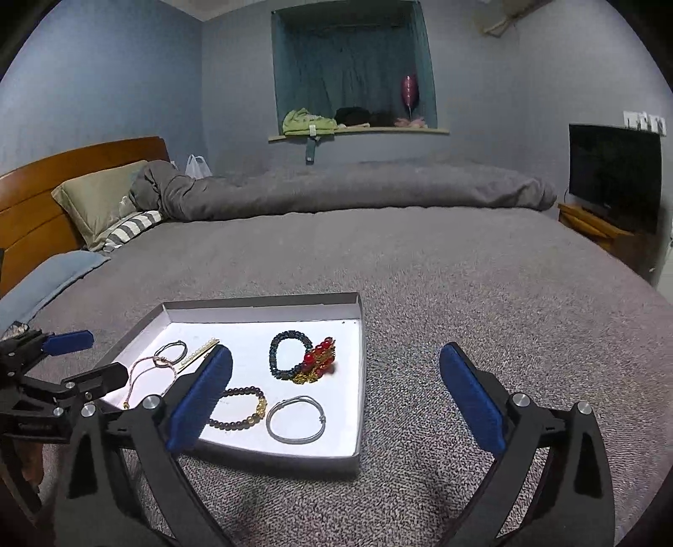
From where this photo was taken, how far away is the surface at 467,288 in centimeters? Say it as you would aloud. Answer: thirty-three centimetres
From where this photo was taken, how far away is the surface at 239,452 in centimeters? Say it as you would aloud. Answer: thirteen centimetres
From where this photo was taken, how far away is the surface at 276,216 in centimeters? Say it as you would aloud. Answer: eighty-two centimetres
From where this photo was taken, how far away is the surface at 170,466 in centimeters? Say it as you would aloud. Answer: four centimetres
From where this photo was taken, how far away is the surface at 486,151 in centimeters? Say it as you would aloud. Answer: one hundred ninety centimetres
